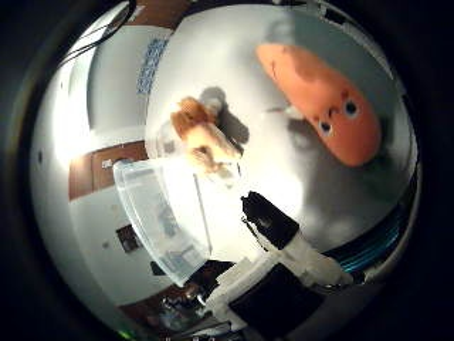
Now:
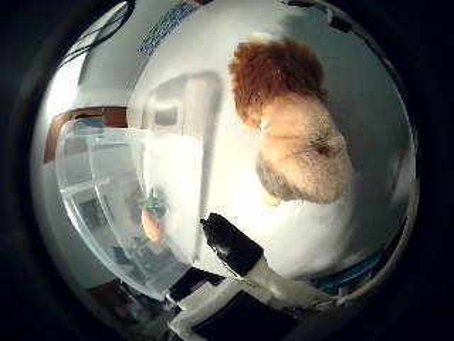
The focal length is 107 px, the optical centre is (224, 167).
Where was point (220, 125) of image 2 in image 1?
hidden
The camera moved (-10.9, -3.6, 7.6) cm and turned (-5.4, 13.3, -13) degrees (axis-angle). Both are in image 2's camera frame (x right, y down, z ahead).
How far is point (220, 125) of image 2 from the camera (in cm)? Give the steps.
Same point in image 1: hidden, so can't triangulate
Estimated depth ≈ 14.9 cm
